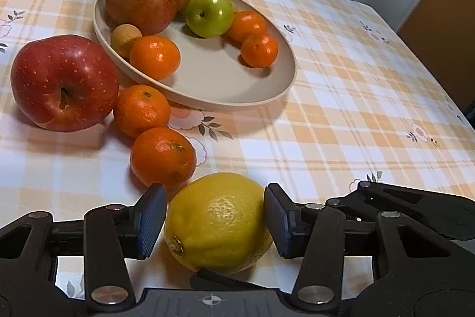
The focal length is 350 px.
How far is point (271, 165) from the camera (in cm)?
26.5
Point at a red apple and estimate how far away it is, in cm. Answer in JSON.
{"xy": [64, 78], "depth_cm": 18.5}
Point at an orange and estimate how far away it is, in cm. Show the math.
Position in the image: (142, 107)
Edges: (114, 119), (166, 99)
Size in pixels = √((166 - 114)² + (119 - 99)²) = 56 px
Physical size ≈ 3.7 cm
Depth = focal length · physical size / size in pixels = 350 · 3.7 / 56 = 23.1 cm
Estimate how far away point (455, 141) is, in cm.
41.5
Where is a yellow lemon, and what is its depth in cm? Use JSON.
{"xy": [215, 228], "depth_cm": 14.0}
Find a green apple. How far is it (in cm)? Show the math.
Position in the image: (210, 12)
Edges: (186, 21), (232, 7)
Size in pixels = √((232 - 186)² + (21 - 7)²) = 48 px
Physical size ≈ 4.6 cm
Depth = focal length · physical size / size in pixels = 350 · 4.6 / 48 = 33.5 cm
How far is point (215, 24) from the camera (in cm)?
32.1
